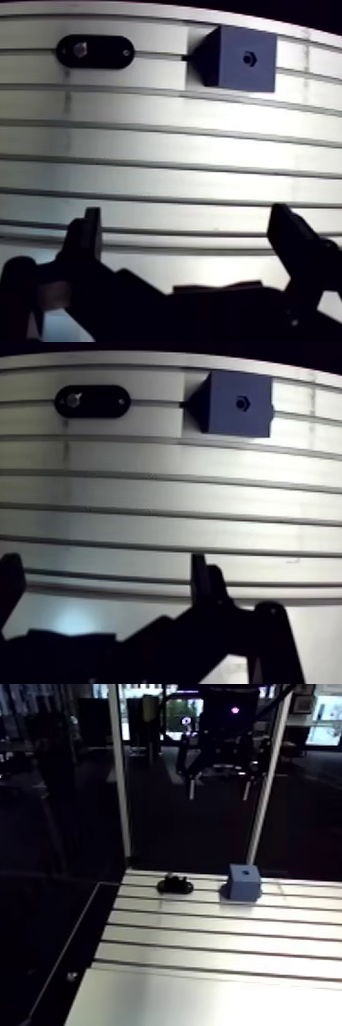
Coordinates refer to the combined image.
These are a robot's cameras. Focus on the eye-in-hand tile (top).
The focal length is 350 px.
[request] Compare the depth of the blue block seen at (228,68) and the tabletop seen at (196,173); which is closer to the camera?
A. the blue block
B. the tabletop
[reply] A
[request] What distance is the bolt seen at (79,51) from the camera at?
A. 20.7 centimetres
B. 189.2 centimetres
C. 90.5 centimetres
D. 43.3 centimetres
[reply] D
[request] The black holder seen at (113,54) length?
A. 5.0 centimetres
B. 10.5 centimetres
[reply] B
